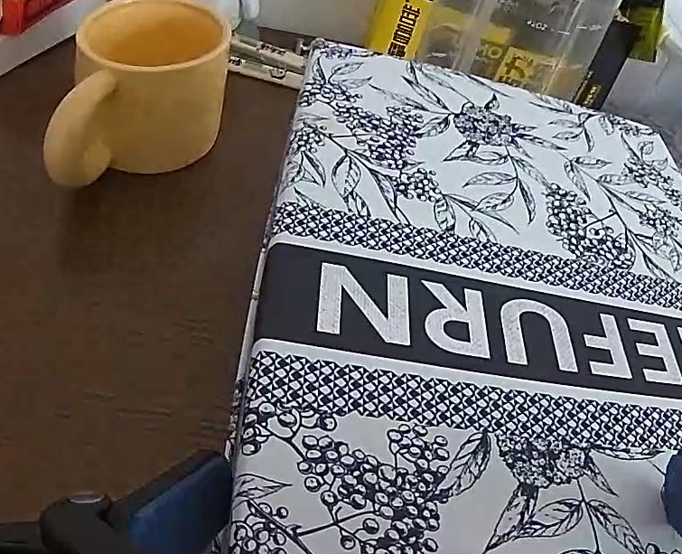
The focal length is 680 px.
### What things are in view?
A yellow mug, a patterned box-like object with lettering, clear containers, yellow packaging and part of a gripper are on or around a dark brown table.

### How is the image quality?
Fairly well lit, slightly soft and grainy.

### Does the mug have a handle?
Yes, the mug has a handle.

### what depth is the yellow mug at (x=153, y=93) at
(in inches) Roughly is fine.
approximately 13in

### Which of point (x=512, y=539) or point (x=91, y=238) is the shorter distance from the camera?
point (x=512, y=539)

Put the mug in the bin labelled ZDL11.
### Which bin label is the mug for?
The mug goes in the bin labelled ZDL11.

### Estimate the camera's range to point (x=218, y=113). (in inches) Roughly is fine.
approximately 15in

